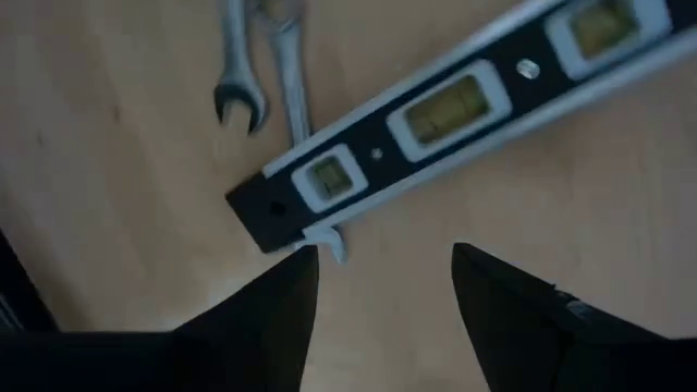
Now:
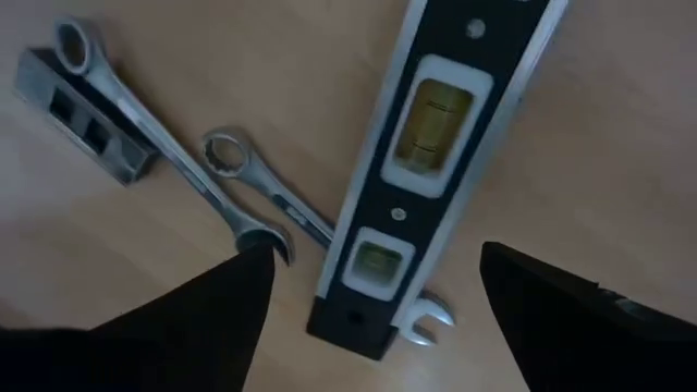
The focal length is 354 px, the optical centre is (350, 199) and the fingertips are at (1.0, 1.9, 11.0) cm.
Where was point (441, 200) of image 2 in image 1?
[413, 166]
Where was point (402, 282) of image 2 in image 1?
[337, 204]
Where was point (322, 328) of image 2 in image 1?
[240, 203]
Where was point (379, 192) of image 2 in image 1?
[375, 130]
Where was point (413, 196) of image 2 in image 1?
[396, 149]
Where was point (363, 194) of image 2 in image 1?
[362, 123]
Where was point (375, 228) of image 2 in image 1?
[351, 151]
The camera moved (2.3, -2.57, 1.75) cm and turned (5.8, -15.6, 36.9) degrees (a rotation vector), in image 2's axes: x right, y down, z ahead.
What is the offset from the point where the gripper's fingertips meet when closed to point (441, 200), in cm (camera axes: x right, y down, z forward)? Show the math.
Match in image 1: (413, 166)
Lens distortion: small
Corrected for the turn = (413, 166) rotated by (-5.8, 15.6, -36.9) degrees = (487, 134)
Shift in y = 134 − 200 = -66 px
Pixels from centre = 134 − 199 = -65 px
Depth = (focal length × move down − pixels from centre × move ahead) / shift = (354 × (-2.57) − (-65) × 1.75) / (-66) = (-909.78 − (-113.75)) / (-66) = -796.03 / (-66) = 12.1 cm
Right of the camera = (x − centre x) × depth / focal length = (441 − 350) × 12.1 / 354 = 3.1 cm
Down from the camera = (y − centre y) × depth / focal length = (200 − 199) × 12.1 / 354 = 0.0 cm
From the fingertips = (right, down, depth) − fingertips = (3.1, 0.0, 12.1) − (1.0, 1.9, 11.0) = (2.1, -1.9, 1.1) cm
Would the fingertips close on that exact spot? no
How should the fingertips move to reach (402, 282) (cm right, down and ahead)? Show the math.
Match in image 1: (337, 204)
Lens distortion: small
Corrected for the turn = (337, 204) rotated by (-5.8, 15.6, -36.9) degrees = (446, 215)
Shift in y = 215 − 282 = -67 px
Pixels from centre = 215 − 199 = 16 px
Depth = (focal length × move down − pixels from centre × move ahead) / shift = (354 × (-2.57) − 16 × 1.75) / (-67) = (-909.78 − 28) / (-67) = -937.78 / (-67) = 14.0 cm
Right of the camera = (x − centre x) × depth / focal length = (402 − 350) × 14.0 / 354 = 2.1 cm
Down from the camera = (y − centre y) × depth / focal length = (282 − 199) × 14.0 / 354 = 3.3 cm
From the fingertips = (right, down, depth) − fingertips = (2.1, 3.3, 14.0) − (1.0, 1.9, 11.0) = (1.1, 1.4, 3.0) cm
Would the fingertips close on that exact spot? no
